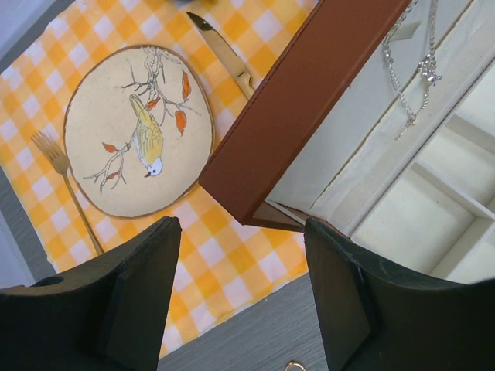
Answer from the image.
[request] find the forward offset of the plate at x=138, y=127 from the fingertips along the gripper's pointing direction
In cm, please. Return JSON.
[reply] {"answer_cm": 20.6}
[request] What is the depth value of the knife at x=234, y=65, in cm? Return JSON.
[reply] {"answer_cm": 33.8}
[request] how far the pendant at x=428, y=65 from gripper fingers
In cm, please. Return JSON.
[reply] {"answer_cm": 15.8}
[request] am i left of the plate at x=138, y=127
Return JSON.
[reply] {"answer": false}
